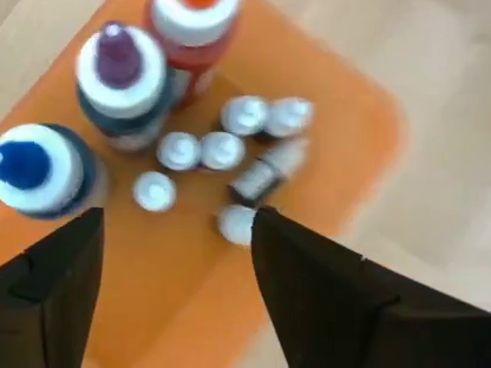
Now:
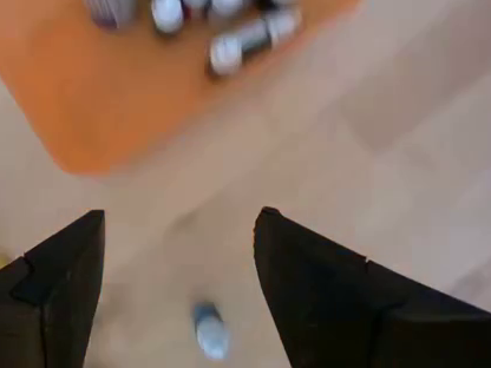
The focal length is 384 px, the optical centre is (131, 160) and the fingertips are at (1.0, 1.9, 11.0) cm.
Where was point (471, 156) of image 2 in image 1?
out of view
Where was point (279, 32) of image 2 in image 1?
[289, 166]
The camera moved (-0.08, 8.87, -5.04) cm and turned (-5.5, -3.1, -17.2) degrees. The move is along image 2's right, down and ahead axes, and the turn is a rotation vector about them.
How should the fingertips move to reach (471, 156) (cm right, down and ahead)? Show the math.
Match in image 1: out of view, so can't triangulate
Depth ≈ 25.3 cm
Right of the camera ≈ 22.7 cm
Down from the camera ≈ -0.3 cm
From the fingertips = (right, down, depth) - fingertips = (22.7, -0.3, 25.3) - (1.0, 1.9, 11.0) = (21.7, -2.2, 14.3) cm
Is that point where the fingertips would close? no
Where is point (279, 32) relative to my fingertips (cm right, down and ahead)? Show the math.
Match in image 1: (289, 166)
Lens distortion: small
Without the rotation = (289, 166) rotated by (5.5, 3.1, 17.2) degrees = (310, 180)
Disparity in y = 180 - 32 = 148 px
Pixels from centre = 180 - 160 = 20 px
Depth = (focal length × move down - pixels from centre × move ahead) / disparity = (384 × 8.87 - 20 × (-5.04)) / 148 = (3406.08 - (-100.8)) / 148 = 3506.88 / 148 = 23.7 cm
Right of the camera = (x - centre x) × depth / focal length = (279 - 131) × 23.7 / 384 = 9.1 cm
Down from the camera = (y - centre y) × depth / focal length = (32 - 160) × 23.7 / 384 = -7.9 cm
From the fingertips = (right, down, depth) - fingertips = (9.1, -7.9, 23.7) - (1.0, 1.9, 11.0) = (8.1, -9.8, 12.7) cm
Is that point where the fingertips would close? no
